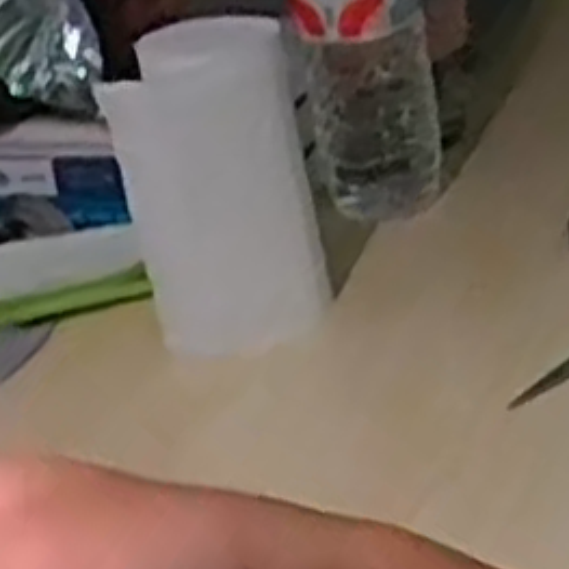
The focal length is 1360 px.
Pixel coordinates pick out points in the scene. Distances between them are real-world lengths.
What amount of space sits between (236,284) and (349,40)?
0.489ft

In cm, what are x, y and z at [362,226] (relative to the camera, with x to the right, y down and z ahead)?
(4.3, -3.2, 75.4)

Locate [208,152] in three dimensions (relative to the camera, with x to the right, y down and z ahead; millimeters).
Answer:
(-34, -60, 619)

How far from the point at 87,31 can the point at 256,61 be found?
190 millimetres

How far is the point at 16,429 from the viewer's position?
661mm

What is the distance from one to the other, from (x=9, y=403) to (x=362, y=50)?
0.813ft

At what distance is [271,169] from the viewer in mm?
624

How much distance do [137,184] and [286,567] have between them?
0.360 meters

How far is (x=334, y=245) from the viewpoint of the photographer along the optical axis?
2.528 ft

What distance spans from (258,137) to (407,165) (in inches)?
5.38

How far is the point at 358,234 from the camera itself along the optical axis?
75.8cm

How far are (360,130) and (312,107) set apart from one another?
0.028 meters

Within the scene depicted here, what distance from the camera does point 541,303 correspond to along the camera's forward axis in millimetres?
670

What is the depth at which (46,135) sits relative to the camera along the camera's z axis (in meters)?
0.791

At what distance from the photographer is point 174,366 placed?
2.154ft

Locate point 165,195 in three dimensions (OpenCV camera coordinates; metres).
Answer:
(-0.053, -0.040, 0.619)

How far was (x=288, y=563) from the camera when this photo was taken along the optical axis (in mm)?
282

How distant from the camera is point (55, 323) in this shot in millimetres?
661
